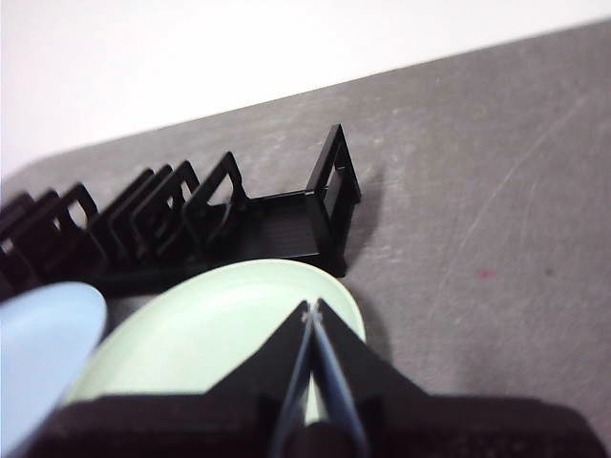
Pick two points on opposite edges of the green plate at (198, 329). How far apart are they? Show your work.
Physical size ≈ 19.1 cm
Edge pixels: (83, 372), (343, 286)
Size in pixels = √((343 - 83)² + (372 - 286)²) = 274 px
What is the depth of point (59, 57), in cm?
85.5
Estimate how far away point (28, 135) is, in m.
0.979
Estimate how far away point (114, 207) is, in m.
0.388
